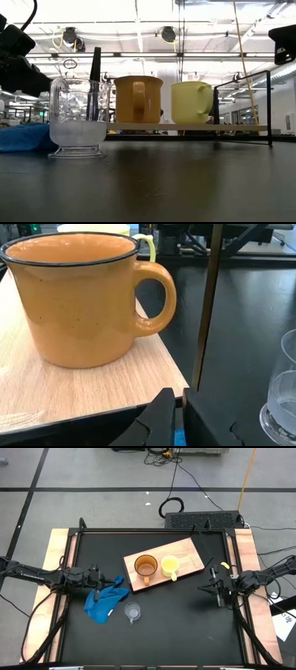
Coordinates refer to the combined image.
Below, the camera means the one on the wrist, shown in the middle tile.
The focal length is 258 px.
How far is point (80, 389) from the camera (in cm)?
21.3
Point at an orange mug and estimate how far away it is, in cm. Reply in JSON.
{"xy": [86, 298], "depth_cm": 19.3}
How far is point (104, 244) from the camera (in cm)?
24.5
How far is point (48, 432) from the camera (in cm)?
18.4
